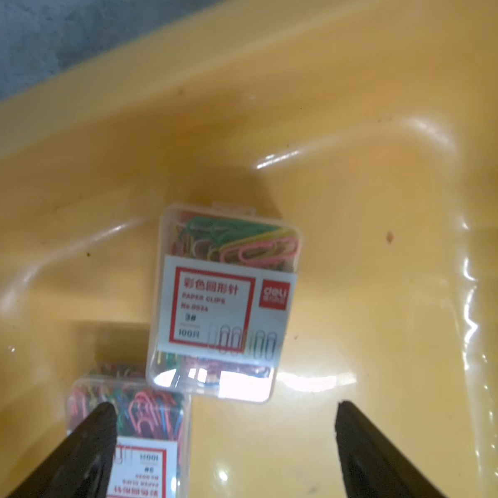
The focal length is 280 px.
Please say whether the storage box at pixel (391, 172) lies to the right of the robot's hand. yes
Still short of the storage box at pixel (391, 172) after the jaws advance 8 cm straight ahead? no
